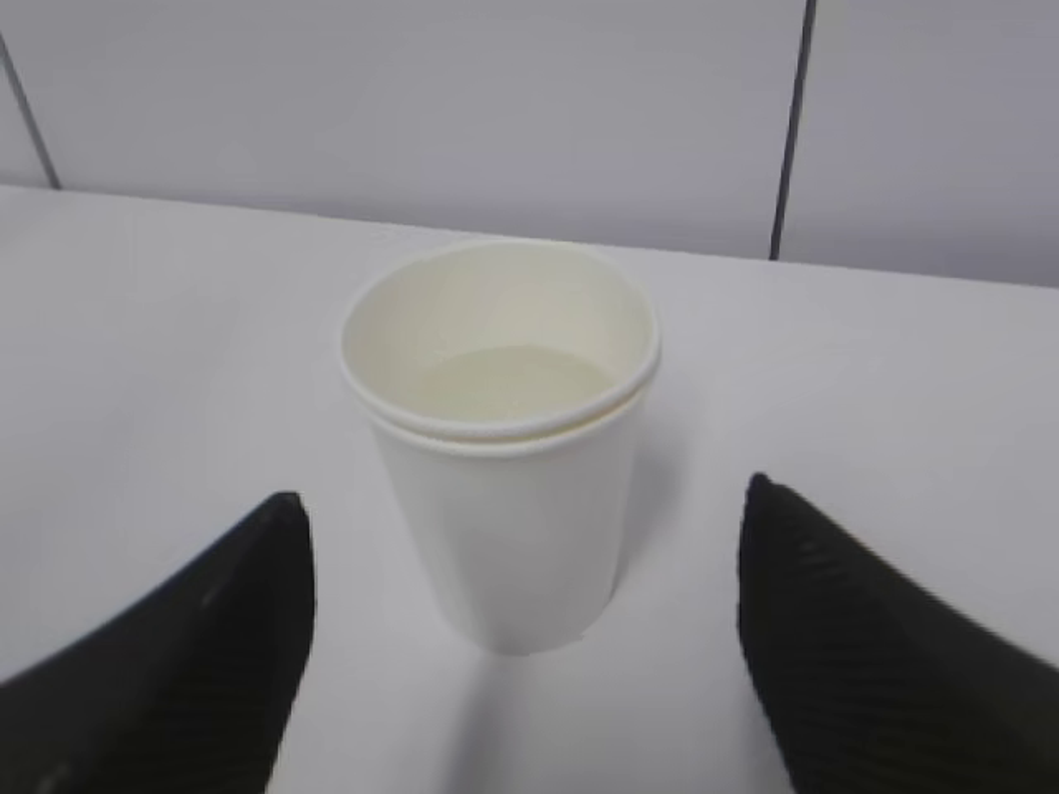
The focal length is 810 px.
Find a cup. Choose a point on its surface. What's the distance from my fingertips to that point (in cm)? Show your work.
Where the fingertips would meet: at (525, 537), depth ≈ 12.1 cm
Cup: at (502, 356), depth ≈ 22.8 cm
Forward = object depth − fingertip depth = 22.8 − 12.1 = 10.7 cm
Right of the fingertips ≈ -0.8 cm
Down from the fingertips ≈ -2.8 cm
Straight-line distance = √(forward² + right² + down²) = √(10.7² + (-0.8)² + (-2.8)²) = 11.1 cm
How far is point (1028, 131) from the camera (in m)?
0.32
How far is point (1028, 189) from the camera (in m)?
0.34
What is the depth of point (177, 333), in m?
0.35
